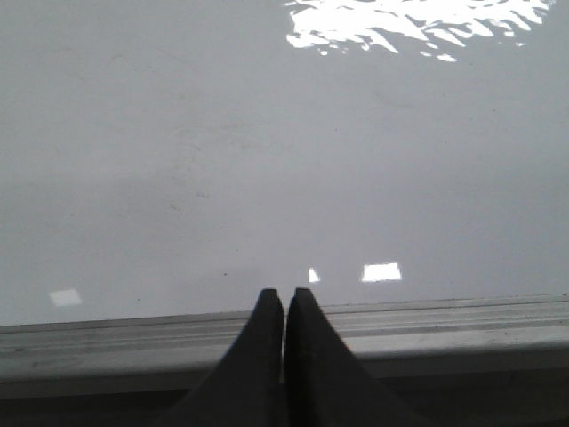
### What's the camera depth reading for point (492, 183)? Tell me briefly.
Approximately 18.5 centimetres.

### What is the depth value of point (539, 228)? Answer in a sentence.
It's 18.3 centimetres away.

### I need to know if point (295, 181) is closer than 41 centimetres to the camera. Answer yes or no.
Yes.

